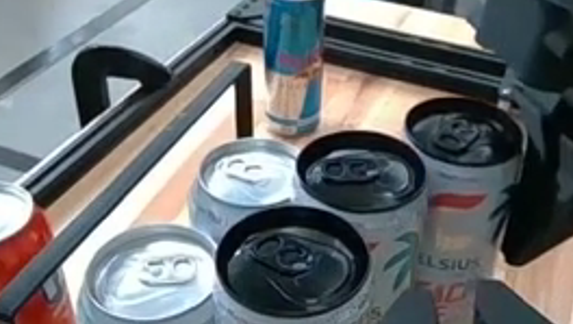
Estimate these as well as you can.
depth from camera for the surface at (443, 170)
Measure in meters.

Around 0.30 meters.

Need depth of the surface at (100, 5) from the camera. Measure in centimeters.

Around 304 centimeters.

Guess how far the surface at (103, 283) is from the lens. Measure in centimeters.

Around 29 centimeters.

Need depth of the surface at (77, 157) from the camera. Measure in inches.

Around 24 inches.

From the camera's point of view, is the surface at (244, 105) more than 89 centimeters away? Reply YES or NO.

NO.

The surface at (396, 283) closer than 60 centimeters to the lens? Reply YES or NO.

YES.

